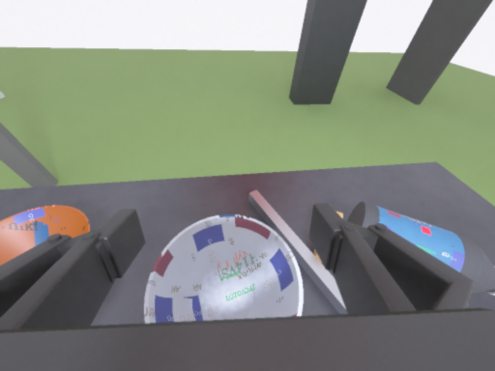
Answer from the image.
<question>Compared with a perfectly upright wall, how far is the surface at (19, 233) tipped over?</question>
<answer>46°</answer>
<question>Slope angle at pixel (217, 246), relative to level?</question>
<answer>54°</answer>
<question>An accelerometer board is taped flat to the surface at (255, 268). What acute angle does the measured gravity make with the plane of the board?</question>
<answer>45°</answer>
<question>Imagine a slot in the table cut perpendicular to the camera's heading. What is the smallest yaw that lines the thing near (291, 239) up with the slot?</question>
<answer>58°</answer>
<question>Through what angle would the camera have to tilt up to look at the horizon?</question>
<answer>46°</answer>
